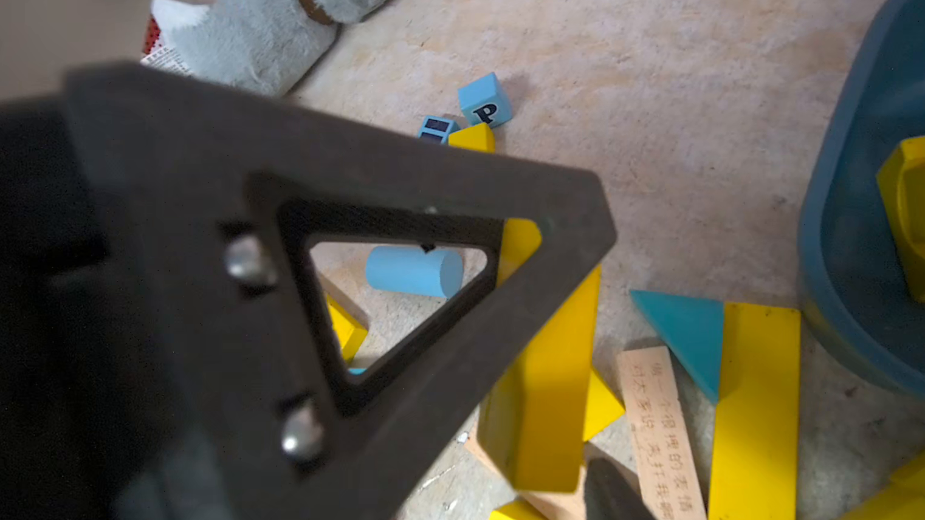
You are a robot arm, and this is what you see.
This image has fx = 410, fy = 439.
If the blue cube at (485, 104) tows the small yellow block at (756, 413) behind it, which way is the pair heading in the image, right or left?
left
Starting at the camera, which would the arm touch after the shorter straight move, the blue cube at (485, 104) or the small yellow block at (756, 413)?
the small yellow block
Printed on a clear overhead transparency and flipped over, which side of the blue cube at (485, 104) would the small yellow block at (756, 413) show up on, left or right?
left
